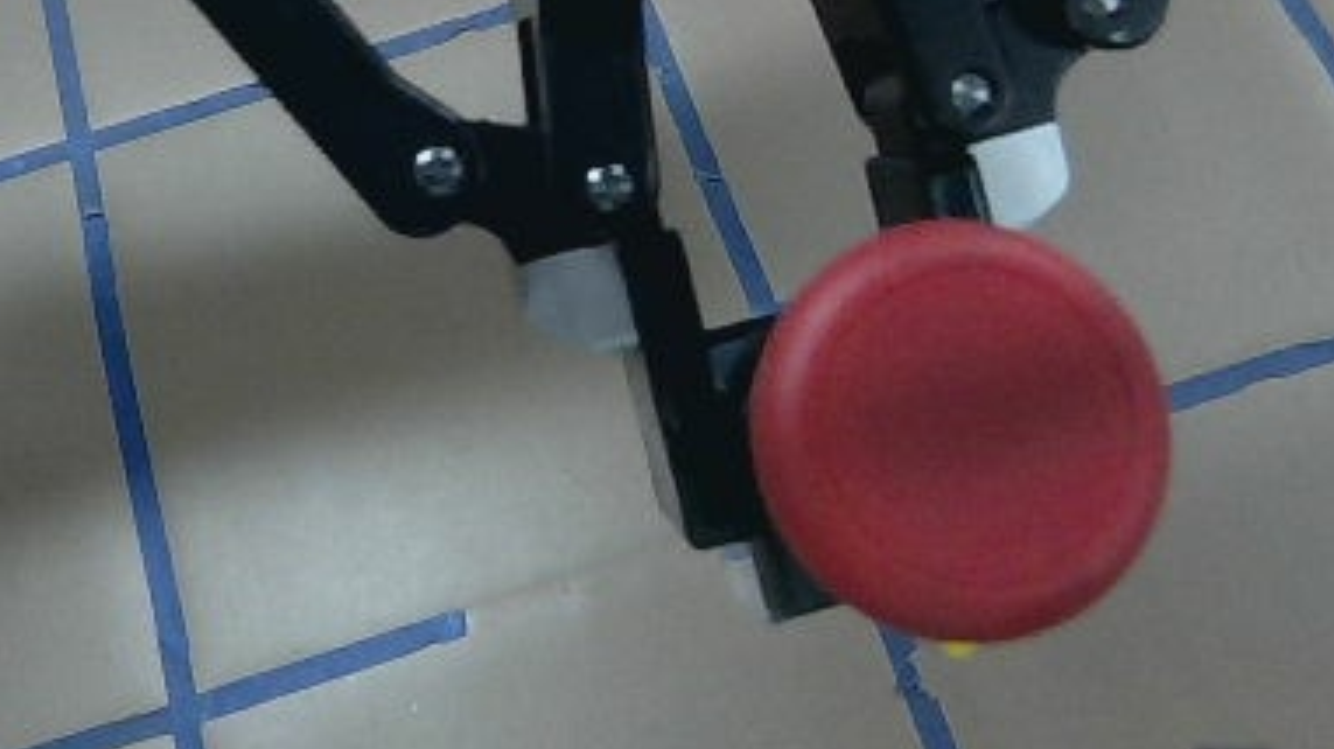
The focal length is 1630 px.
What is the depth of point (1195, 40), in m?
0.634
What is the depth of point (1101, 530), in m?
0.152
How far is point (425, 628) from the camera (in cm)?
56.6
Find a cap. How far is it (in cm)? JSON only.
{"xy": [964, 435], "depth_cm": 15.6}
